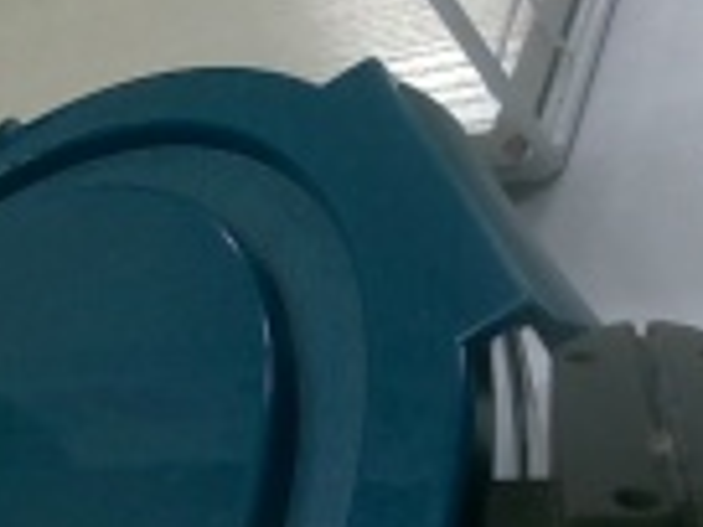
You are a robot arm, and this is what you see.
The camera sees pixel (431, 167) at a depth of 9.8 cm.
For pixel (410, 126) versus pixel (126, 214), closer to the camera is pixel (410, 126).
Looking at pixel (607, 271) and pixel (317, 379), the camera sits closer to pixel (317, 379).
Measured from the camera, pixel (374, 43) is 24.1 cm away.
